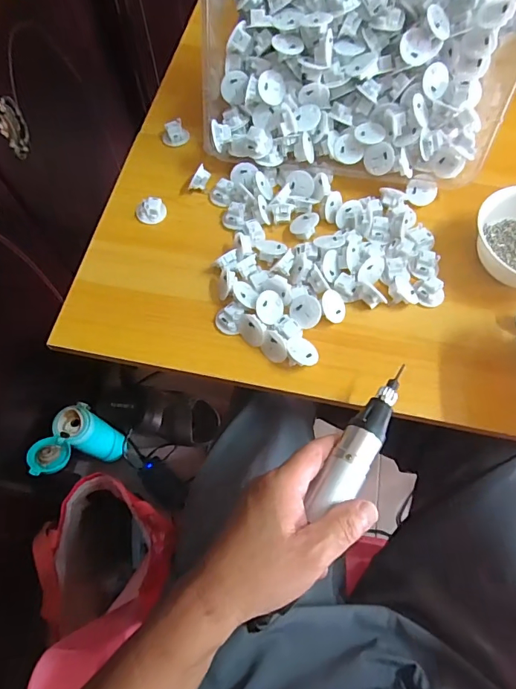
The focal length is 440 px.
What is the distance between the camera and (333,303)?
0.437 m

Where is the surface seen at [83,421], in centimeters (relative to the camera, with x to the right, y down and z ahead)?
(-28.0, 12.4, 70.8)

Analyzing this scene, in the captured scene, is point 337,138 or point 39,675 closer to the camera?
point 39,675

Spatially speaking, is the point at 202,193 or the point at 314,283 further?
the point at 202,193

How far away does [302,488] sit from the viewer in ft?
1.036

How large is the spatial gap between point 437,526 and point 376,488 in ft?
1.366

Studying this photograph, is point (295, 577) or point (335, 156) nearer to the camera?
point (295, 577)

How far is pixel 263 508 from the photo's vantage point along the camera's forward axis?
0.966 ft

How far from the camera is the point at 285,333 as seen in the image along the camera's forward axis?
0.428 meters

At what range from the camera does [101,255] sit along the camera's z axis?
1.563 feet

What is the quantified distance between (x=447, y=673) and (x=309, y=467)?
0.787ft

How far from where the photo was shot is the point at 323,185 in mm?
485

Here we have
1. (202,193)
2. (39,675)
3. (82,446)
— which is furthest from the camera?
(82,446)

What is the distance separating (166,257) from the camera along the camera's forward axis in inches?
18.90

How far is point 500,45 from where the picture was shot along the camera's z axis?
430 millimetres

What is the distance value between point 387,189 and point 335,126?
0.092 m

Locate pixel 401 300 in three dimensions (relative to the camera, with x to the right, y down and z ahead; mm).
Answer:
(145, -45, 445)

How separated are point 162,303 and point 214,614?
0.962 feet

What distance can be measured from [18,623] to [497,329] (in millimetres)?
818

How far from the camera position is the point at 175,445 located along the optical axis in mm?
875

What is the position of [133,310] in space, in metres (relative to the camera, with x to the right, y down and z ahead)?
(-0.129, -0.035, 0.457)

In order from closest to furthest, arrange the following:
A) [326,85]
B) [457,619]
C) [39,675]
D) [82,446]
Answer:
[39,675], [457,619], [326,85], [82,446]

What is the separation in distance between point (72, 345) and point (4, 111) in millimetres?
292
